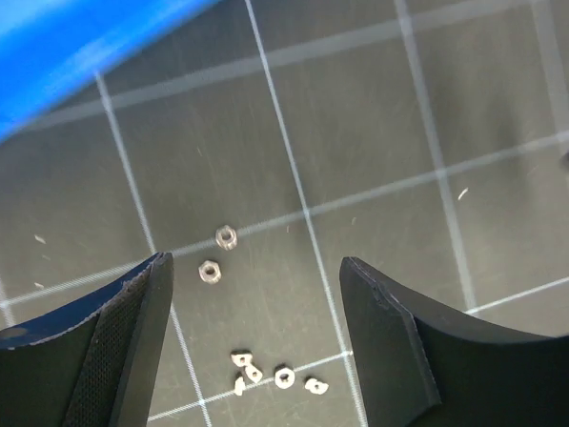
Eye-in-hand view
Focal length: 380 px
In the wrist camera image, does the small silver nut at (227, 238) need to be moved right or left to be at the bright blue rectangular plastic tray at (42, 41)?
left
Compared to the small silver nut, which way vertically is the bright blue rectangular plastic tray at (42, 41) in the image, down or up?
up
